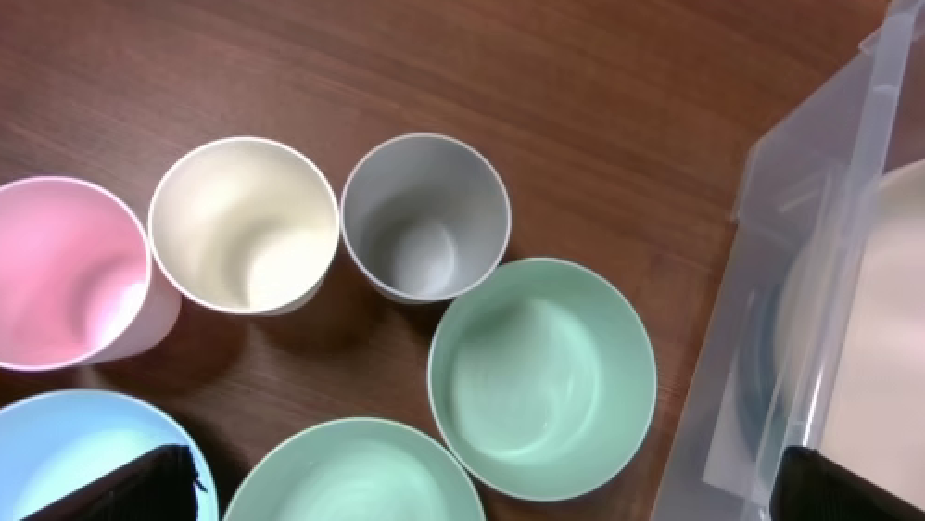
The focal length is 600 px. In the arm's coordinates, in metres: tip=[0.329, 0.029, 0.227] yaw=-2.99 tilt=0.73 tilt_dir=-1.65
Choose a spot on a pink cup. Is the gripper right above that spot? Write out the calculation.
Pink cup: at (52, 295)
Going straight down, the gripper lands at: (402, 436)
Offset right in the image ≈ -0.169 m
Offset up in the image ≈ 0.064 m
Image right, in the arm's axes = (cos(yaw), sin(yaw)) = (cos(-2.99), sin(-2.99)) = (-0.989, -0.151)
Image up, in the arm's axes = (-sin(yaw), cos(yaw)) = (0.151, -0.989)
Move = offset right · image right + offset up · image up = -0.169 · (-0.989, -0.151) + 0.064 · (0.151, -0.989) = (0.177, -0.038) m
Target = tip + move = (0.329, 0.029) + (0.177, -0.038) = (0.506, -0.009) m
Length of the move = √(0.177² + (-0.038)²) = 0.181 m
Lined up (within 0.02 m)? 0.181 ≥ 0.02, so no
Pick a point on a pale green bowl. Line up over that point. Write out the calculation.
Pale green bowl: at (544, 366)
Going straight down, the gripper lands at: (402, 436)
Offset right in the image ≈ 0.082 m
Offset up in the image ≈ 0.038 m
Image right, in the arm's axes = (cos(yaw), sin(yaw)) = (cos(-2.99), sin(-2.99)) = (-0.989, -0.151)
Image up, in the arm's axes = (-sin(yaw), cos(yaw)) = (0.151, -0.989)
Move = offset right · image right + offset up · image up = 0.082 · (-0.989, -0.151) + 0.038 · (0.151, -0.989) = (-0.075, -0.050) m
Target = tip + move = (0.329, 0.029) + (-0.075, -0.050) = (0.254, -0.021) m
Length of the move = √((-0.075)² + (-0.050)²) = 0.090 m
Already lined up (within 0.02 m)? 0.090 ≥ 0.02, so no
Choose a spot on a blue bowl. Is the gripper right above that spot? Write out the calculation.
Blue bowl: at (65, 436)
Going straight down, the gripper lands at: (402, 436)
Offset right in the image ≈ -0.158 m
Offset up in the image ≈ -0.002 m
Image right, in the arm's axes = (cos(yaw), sin(yaw)) = (cos(-2.99), sin(-2.99)) = (-0.989, -0.151)
Image up, in the arm's axes = (-sin(yaw), cos(yaw)) = (0.151, -0.989)
Move = offset right · image right + offset up · image up = -0.158 · (-0.989, -0.151) + (-0.002) · (0.151, -0.989) = (0.156, 0.026) m
Target = tip + move = (0.329, 0.029) + (0.156, 0.026) = (0.485, 0.055) m
Length of the move = √(0.156² + 0.026²) = 0.158 m
Lined up (within 0.02 m)? 0.158 ≥ 0.02, so no
